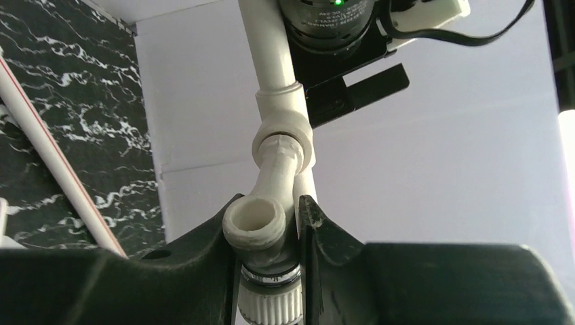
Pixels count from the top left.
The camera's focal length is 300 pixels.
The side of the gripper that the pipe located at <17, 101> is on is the left.
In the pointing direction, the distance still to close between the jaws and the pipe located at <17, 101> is 231 millimetres.
